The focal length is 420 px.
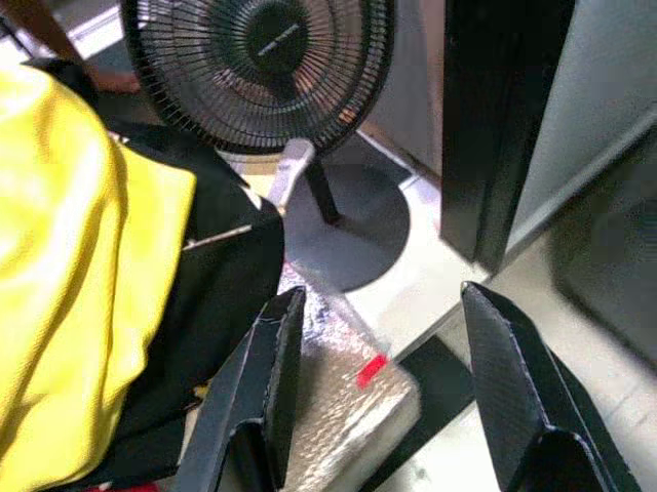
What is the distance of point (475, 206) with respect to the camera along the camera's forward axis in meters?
0.673

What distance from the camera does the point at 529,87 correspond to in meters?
0.446

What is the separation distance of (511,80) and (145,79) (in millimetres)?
401

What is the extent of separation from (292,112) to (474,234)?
384 mm

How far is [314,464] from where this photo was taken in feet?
1.332

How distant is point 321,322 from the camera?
0.471m

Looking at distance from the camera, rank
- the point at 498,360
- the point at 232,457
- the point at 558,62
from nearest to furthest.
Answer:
the point at 232,457, the point at 498,360, the point at 558,62

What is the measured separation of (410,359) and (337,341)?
1.040 feet

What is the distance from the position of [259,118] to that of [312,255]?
0.355 meters

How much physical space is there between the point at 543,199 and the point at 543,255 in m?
0.162

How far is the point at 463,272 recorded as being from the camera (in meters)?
0.759

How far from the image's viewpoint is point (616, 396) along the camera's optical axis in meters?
0.622

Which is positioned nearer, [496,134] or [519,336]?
[519,336]

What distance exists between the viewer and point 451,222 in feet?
2.456

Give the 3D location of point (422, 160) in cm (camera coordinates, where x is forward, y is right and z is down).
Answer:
(85.3, 18.7, -17.7)

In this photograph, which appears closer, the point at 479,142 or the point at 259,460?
the point at 259,460

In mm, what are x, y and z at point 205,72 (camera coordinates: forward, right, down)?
(457, -138, -193)

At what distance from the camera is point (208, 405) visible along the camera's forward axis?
73mm

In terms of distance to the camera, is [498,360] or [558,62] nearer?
[498,360]

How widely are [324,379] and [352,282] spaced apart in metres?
0.348

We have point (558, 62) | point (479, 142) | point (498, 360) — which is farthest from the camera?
point (479, 142)

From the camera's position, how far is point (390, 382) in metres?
0.428

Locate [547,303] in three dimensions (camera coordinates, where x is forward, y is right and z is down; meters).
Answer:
(0.733, 0.383, 0.102)
